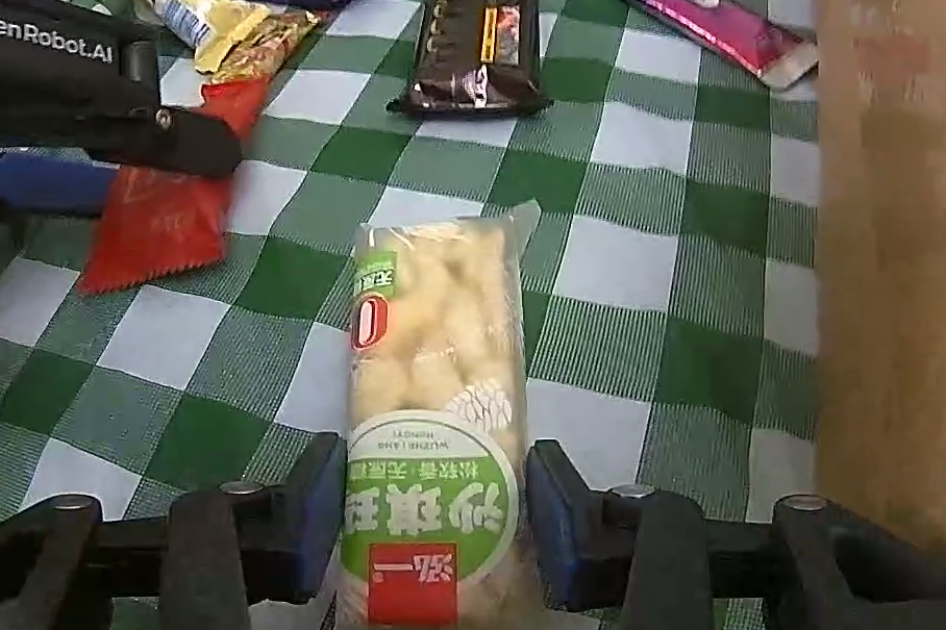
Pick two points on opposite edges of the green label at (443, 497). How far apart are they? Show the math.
Real size ≈ 2.7 cm
Edge pixels: (347, 491), (516, 502)
Size in the image = √((516 − 347)² + (502 − 491)²) = 169 px
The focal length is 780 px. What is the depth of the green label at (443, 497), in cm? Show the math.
Distance = focal length × real size ÷ size in the image = 780 × 2.7 ÷ 169 = 12.5 cm
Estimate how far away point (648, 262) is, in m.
0.23
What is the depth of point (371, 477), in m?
0.12
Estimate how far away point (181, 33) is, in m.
0.31
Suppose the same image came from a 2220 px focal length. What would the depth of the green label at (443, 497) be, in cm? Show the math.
Distance = focal length × real size ÷ size in the image = 2220 × 2.7 ÷ 169 = 35.5 cm
